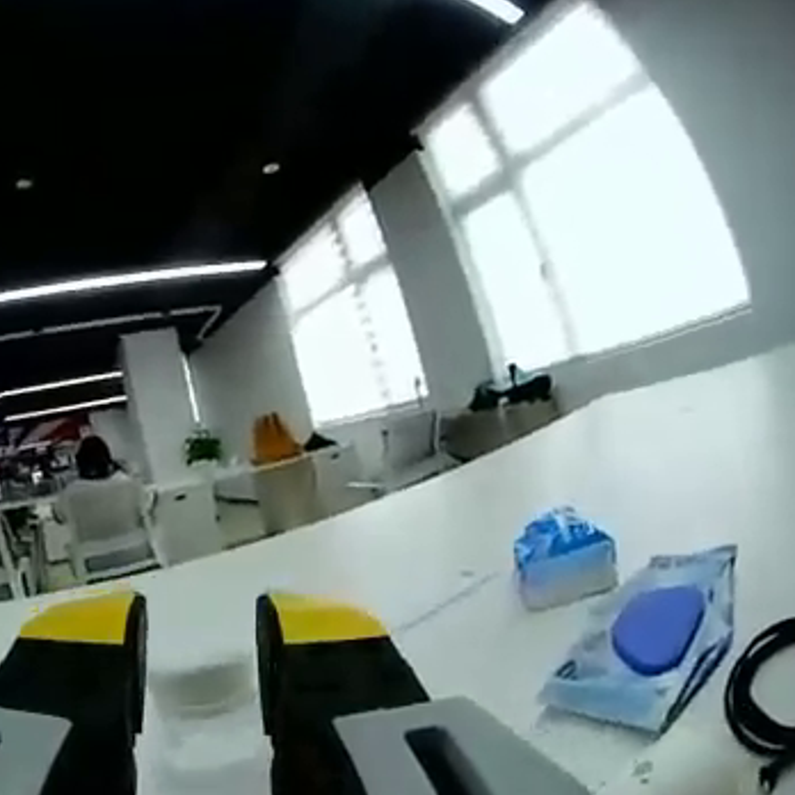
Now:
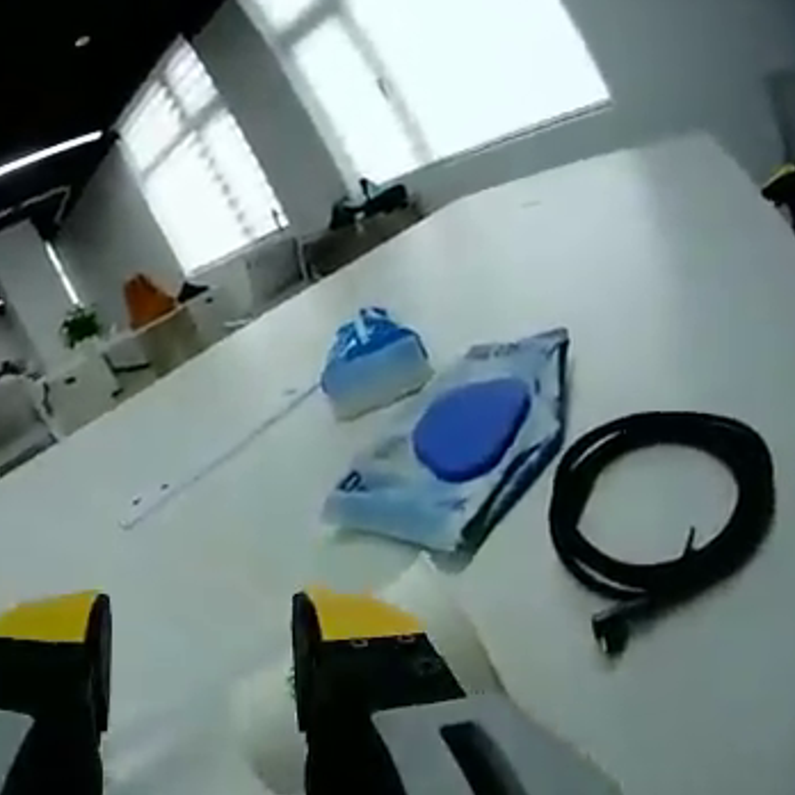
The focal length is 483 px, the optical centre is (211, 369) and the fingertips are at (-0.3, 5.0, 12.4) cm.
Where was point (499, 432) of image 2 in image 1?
[685, 634]
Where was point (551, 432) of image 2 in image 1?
[724, 635]
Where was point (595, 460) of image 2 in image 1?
[759, 656]
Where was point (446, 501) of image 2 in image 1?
[648, 690]
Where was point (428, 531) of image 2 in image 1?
[637, 714]
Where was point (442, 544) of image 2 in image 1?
[650, 725]
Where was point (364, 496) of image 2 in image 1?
[577, 684]
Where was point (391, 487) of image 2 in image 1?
[599, 676]
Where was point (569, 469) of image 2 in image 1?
[742, 663]
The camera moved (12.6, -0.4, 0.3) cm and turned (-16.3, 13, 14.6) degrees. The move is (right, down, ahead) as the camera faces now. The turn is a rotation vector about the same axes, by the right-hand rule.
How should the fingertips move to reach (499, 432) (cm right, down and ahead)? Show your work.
Match in image 1: (685, 634)
Lens distortion: too large to triangulate
Estimated depth ≈ 27.8 cm
Right of the camera ≈ 19.2 cm
Down from the camera ≈ 4.2 cm
Offset = (right, down, depth) − fingertips = (19.2, 4.2, 27.8) − (-0.3, 5.0, 12.4) = (19.5, -0.8, 15.4) cm
Between the fingers? no
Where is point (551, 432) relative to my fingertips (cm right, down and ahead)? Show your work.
Match in image 1: (724, 635)
Lens distortion: too large to triangulate
Estimated depth ≈ 24.7 cm
Right of the camera ≈ 21.5 cm
Down from the camera ≈ 4.0 cm
Offset = (right, down, depth) − fingertips = (21.5, 4.0, 24.7) − (-0.3, 5.0, 12.4) = (21.8, -1.0, 12.3) cm
Between the fingers? no
